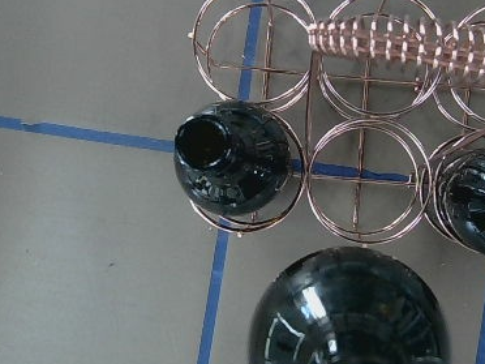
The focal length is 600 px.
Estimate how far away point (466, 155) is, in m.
0.396
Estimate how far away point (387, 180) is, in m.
0.524
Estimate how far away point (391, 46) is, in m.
0.201
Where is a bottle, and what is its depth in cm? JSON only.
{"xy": [215, 158], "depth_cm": 27.1}
